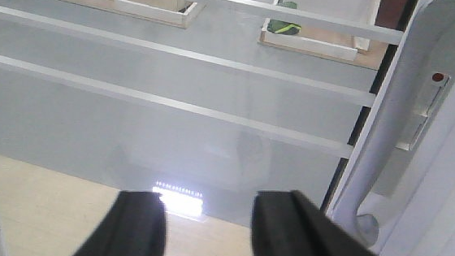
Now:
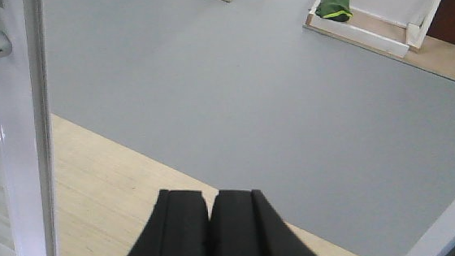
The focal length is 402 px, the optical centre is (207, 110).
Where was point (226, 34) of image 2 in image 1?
[185, 60]
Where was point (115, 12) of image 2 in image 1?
[75, 52]
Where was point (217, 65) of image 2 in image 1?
[180, 91]
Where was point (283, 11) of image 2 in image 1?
[238, 31]
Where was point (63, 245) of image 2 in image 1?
out of view
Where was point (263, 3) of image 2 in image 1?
[218, 26]
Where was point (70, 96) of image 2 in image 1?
[39, 141]
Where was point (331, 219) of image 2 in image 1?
hidden
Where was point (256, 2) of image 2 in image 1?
[210, 25]
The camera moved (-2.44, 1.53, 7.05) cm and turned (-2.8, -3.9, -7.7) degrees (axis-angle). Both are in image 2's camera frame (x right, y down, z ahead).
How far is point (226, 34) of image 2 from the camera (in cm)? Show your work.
In image 1: (185, 60)
Lens distortion: small
With the camera's turn undone = (185, 60) rotated by (2.8, 3.9, 7.7) degrees = (221, 39)
Parallax in x = 221 - 226 = -5 px, too small to triangulate
Depth ≈ 227.3 cm
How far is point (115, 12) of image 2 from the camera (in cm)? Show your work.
In image 1: (75, 52)
Lens distortion: small
With the camera's turn undone = (75, 52) rotated by (2.8, 3.9, 7.7) degrees = (114, 18)
Parallax in y = 18 - 12 = 6 px, too small to triangulate
Depth ≈ 224.5 cm
